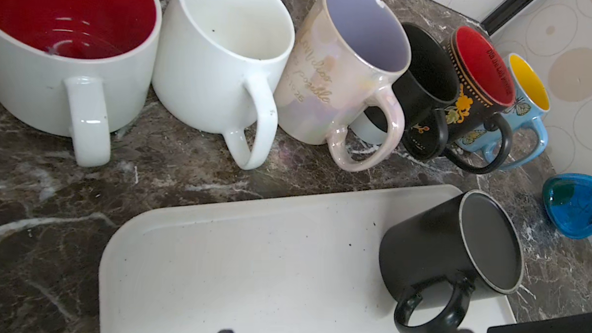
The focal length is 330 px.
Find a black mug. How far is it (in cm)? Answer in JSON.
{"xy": [454, 244], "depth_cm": 25.2}
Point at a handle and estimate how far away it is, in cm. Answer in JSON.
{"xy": [85, 89], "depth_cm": 17.0}
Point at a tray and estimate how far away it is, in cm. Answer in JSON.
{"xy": [265, 268], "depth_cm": 25.0}
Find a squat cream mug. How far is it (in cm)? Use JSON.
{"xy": [62, 11], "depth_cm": 21.9}
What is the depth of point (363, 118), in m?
0.353
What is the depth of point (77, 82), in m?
0.168
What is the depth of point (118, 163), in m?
0.226
